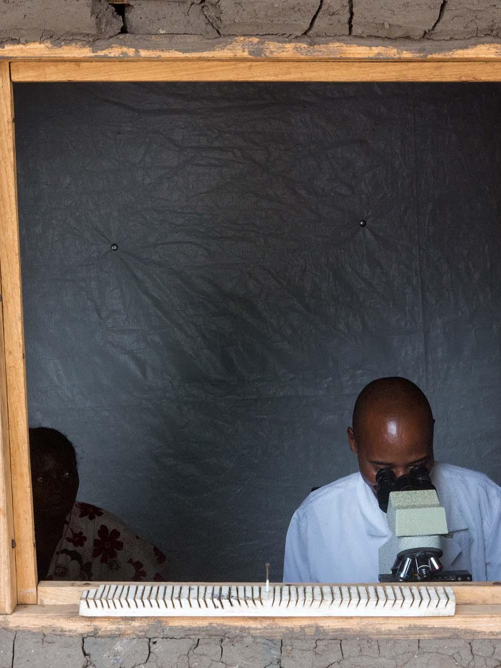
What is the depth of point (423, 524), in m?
2.055
